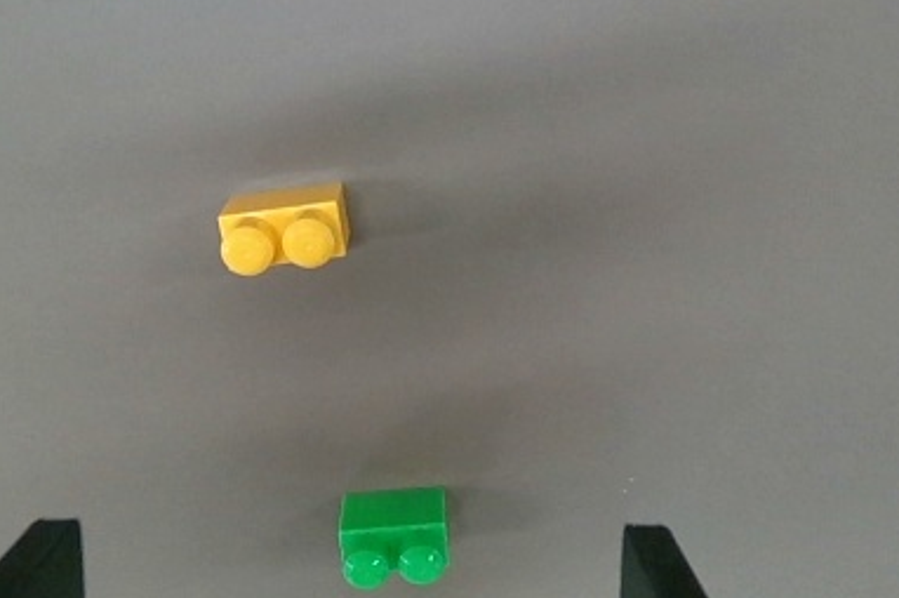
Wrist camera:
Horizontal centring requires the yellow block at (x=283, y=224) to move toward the right.
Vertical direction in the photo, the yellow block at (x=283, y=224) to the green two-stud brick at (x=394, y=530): down.
